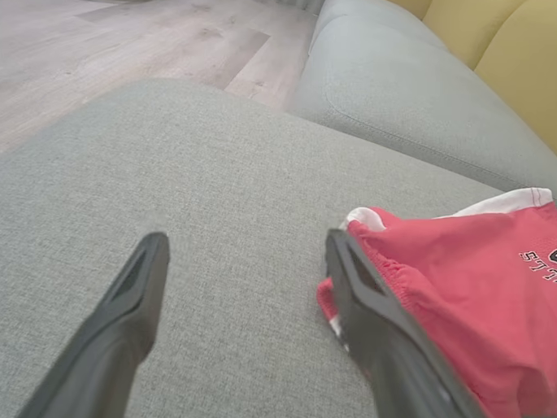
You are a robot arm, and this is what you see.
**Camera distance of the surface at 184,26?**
It's about 1.823 meters away.

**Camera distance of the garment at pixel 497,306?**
It's about 0.250 meters away.

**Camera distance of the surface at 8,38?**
It's about 1.195 meters away.

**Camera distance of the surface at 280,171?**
It's about 0.366 meters away.

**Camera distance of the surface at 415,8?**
It's about 2.280 meters away.

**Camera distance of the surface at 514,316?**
It's about 0.244 meters away.

